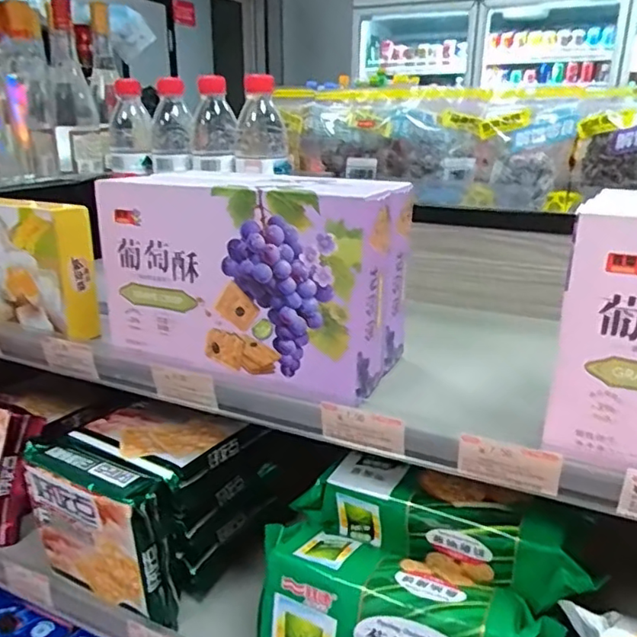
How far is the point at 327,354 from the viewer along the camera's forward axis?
37.2cm

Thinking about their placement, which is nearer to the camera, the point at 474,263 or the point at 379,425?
the point at 379,425

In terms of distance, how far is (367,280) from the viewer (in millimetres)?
359

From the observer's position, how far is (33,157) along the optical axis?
84.3cm

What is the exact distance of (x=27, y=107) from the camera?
2.748 ft

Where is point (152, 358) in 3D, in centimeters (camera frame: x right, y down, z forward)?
(-12.1, 2.9, 42.6)

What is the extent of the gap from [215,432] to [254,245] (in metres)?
0.20

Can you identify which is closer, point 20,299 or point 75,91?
point 20,299

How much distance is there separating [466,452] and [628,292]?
0.12m

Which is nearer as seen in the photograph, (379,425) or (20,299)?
(379,425)

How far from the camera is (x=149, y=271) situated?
409 millimetres

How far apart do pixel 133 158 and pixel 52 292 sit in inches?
12.55

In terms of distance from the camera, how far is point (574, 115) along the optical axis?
707mm

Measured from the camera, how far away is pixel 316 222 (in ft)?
1.14

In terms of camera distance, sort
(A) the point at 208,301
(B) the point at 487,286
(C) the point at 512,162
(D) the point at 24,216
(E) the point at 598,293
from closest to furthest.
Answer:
(E) the point at 598,293 → (A) the point at 208,301 → (D) the point at 24,216 → (B) the point at 487,286 → (C) the point at 512,162

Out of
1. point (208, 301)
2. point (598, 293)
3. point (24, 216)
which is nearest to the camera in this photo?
point (598, 293)

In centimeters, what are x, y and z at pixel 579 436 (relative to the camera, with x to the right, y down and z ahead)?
(14.2, 6.4, 31.7)

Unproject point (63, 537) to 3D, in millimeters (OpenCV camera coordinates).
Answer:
(-200, 172, 457)

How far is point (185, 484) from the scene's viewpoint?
17.67 inches

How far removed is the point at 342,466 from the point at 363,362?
105 millimetres

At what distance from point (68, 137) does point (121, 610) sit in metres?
0.68

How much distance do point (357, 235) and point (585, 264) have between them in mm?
125

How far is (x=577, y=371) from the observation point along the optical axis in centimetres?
30.7
